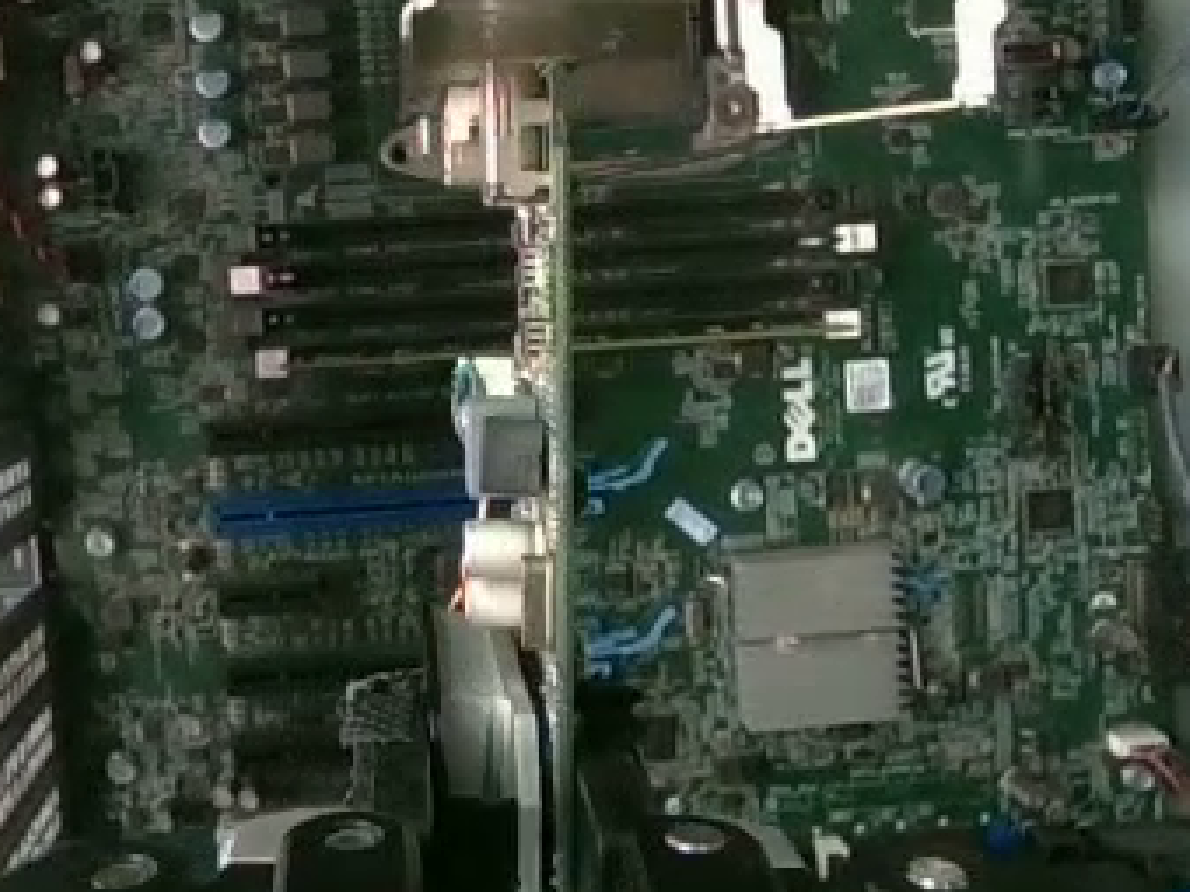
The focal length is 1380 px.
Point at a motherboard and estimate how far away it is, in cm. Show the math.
Pixel: (869, 533)
Opposite edges: (3, 288), (1142, 228)
Apparent span = √((1142 − 3)² + (288 − 228)²) = 1141 px
Real span ≈ 28.9 cm
Depth = focal length × real span ÷ apparent span = 1380 × 28.9 ÷ 1141 = 35.0 cm
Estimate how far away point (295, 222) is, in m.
0.341
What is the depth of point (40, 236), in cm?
34.2
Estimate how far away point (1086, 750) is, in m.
0.358
